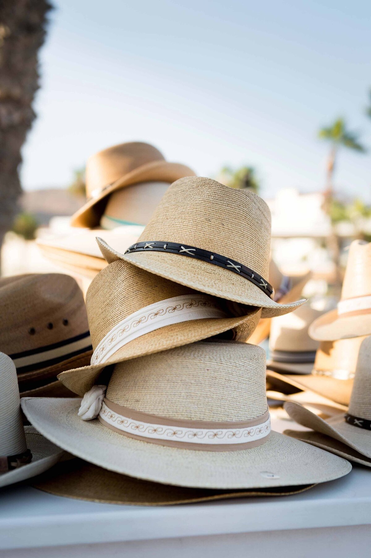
**how far away is the straw hat at (184, 423) from point (65, 296)**
0.36 m

**Work out how far the stack of straw hats at (177, 364) is from the camera's viewpoint.**
0.73 m

**What's the extra depth of point (260, 218) beyond the woven straw hat brim at (181, 460)?**
0.14 m

**Estimate depth: the white embroidered hatband at (187, 429).**
0.71 m

**The stack of straw hats at (177, 364) is how far from the white embroidered hatband at (187, 429)?**
0.07 m

**Ranking point (65, 296) and the straw hat at (184, 423) by distance from the camera, which comes out farther?**
point (65, 296)

